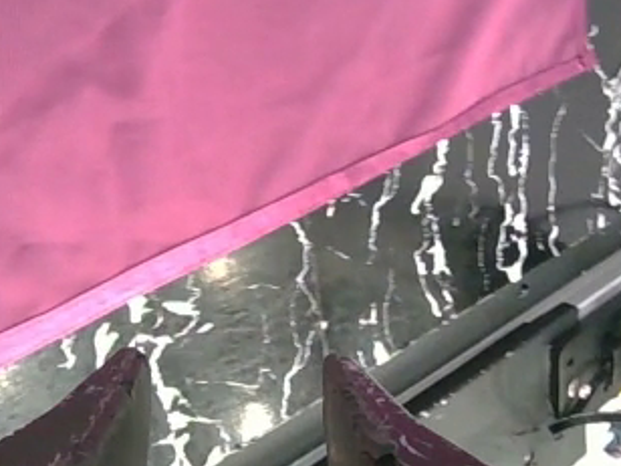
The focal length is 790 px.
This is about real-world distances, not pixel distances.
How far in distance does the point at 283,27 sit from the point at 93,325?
0.14 m

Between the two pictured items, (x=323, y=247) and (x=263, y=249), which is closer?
(x=263, y=249)

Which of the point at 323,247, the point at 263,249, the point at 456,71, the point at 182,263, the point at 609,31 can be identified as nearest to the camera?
the point at 182,263

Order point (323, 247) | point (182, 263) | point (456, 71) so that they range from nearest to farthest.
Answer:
1. point (182, 263)
2. point (323, 247)
3. point (456, 71)

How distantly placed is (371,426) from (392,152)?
0.27 meters

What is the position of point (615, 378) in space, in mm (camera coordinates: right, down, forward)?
(201, 96, 530)

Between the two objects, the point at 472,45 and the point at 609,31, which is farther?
the point at 609,31

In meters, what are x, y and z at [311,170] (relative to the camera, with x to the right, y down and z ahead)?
(0.000, -0.026, 0.335)

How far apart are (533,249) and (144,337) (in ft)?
0.81

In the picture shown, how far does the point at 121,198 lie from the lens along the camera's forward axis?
27.9 centimetres

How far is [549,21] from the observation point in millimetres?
416

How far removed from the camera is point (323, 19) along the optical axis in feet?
1.05

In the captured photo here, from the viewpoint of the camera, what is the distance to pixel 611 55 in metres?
0.46

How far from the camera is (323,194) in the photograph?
1.119ft

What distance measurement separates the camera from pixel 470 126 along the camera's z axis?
0.40 meters

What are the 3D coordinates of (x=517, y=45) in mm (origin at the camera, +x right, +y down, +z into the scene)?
(103, -93, 404)

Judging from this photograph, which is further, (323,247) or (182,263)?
(323,247)

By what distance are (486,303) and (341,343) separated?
12.1 cm

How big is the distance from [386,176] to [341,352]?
3.32 inches

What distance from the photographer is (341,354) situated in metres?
0.37

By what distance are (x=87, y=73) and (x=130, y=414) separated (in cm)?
17.7

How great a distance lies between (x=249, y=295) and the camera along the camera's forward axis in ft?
1.08

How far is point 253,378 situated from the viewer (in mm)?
339
